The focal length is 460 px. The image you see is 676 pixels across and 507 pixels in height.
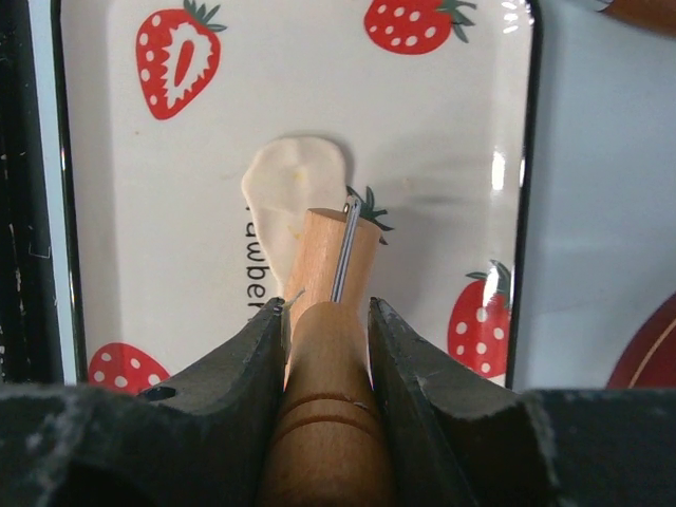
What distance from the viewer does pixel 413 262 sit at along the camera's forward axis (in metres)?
0.287

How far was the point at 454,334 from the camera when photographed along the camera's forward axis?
0.297 m

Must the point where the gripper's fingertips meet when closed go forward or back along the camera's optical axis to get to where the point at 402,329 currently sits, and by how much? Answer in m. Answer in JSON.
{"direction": "back", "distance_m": 0.035}

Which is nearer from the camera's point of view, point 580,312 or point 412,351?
point 412,351

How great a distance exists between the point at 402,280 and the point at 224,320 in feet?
0.375

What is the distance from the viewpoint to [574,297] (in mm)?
304

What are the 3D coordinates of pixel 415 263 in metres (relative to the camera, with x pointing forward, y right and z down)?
(0.287, 0.049, 0.006)

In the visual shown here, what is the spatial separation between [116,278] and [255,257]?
8.4cm

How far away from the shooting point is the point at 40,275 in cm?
28.2

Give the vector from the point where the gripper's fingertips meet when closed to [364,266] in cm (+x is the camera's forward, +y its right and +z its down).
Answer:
(8.3, 1.7, -1.1)

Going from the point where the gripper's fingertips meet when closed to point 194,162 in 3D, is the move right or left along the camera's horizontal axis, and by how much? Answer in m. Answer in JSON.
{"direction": "left", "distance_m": 0.080}

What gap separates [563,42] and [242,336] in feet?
0.900

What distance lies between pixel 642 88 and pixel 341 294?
23.4cm

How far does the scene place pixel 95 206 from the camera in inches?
10.20

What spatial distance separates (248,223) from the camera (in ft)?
0.893

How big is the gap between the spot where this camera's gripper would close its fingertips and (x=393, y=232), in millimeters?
142

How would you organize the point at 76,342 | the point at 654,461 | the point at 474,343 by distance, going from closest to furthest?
1. the point at 654,461
2. the point at 76,342
3. the point at 474,343

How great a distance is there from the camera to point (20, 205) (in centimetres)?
27.5

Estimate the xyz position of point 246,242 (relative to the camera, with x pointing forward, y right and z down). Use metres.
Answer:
(0.274, -0.055, -0.007)

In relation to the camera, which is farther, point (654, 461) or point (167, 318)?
point (167, 318)

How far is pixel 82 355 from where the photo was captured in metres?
0.263

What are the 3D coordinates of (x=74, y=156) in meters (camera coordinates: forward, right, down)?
(0.250, -0.148, -0.054)

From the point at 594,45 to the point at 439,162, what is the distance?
4.67 inches

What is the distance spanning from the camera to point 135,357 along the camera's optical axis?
0.278 m

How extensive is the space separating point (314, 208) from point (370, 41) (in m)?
0.102

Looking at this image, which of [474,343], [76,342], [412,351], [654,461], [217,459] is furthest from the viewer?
[474,343]

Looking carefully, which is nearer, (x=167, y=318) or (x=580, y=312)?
(x=167, y=318)
